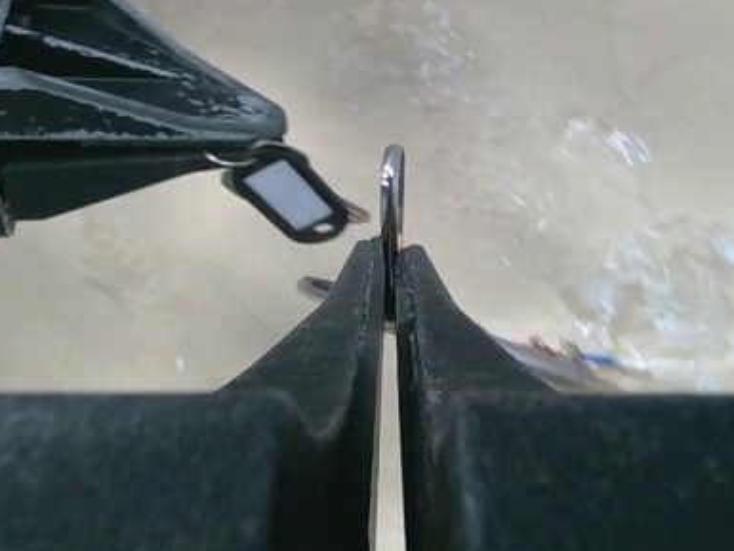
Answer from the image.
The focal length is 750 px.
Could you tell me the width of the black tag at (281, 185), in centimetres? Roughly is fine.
Approximately 2 centimetres.
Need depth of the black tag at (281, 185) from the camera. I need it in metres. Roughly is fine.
Approximately 0.22 metres.
